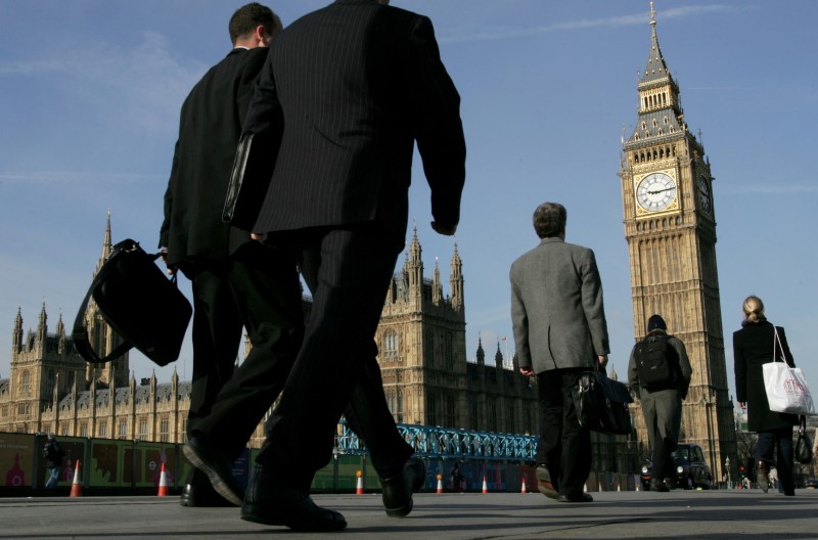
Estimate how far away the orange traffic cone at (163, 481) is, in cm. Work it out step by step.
Edge pixels: (164, 462), (161, 497)
Actual size ≈ 40.0 cm
Size in the image = √((164 - 161)² + (497 - 462)²) = 35 px
Focal length ≈ 980 px
Depth = focal length × actual size / size in the image = 980 × 40.0 / 35 = 1120.0 cm
